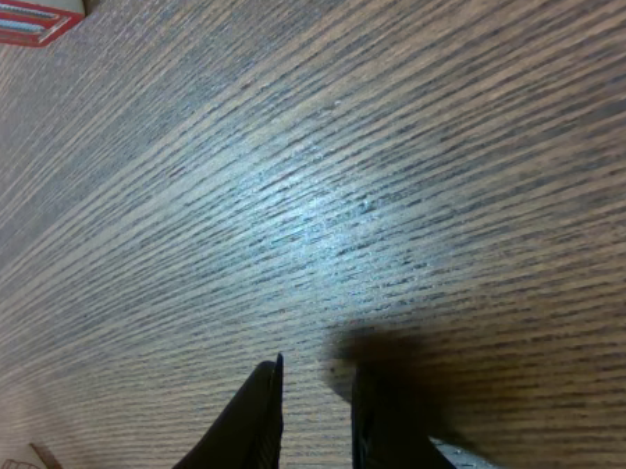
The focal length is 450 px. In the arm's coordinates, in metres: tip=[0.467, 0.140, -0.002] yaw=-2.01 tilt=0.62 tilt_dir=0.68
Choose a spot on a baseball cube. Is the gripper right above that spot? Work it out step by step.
Baseball cube: pixel (2, 4)
Where the gripper would land: (335, 367)
Gap right in the image ≈ -0.086 m
Gap up in the image ≈ 0.084 m
Image right, in the arm's axes = (cos(yaw), sin(yaw)) = (cos(-2.01), sin(-2.01)) = (-0.425, -0.905)
Image up, in the arm's axes = (-sin(yaw), cos(yaw)) = (0.905, -0.425)
Move = gap right * image right + gap up * image up = -0.086 * (-0.425, -0.905) + 0.084 * (0.905, -0.425) = (0.113, 0.042) m
Target = tip + move = (0.467, 0.140) + (0.113, 0.042) = (0.580, 0.182) m
Length of the move = sqrt(0.113^2 + 0.042^2) = 0.121 m
Lined up (within 0.02 m)? 0.121 >= 0.02, so no
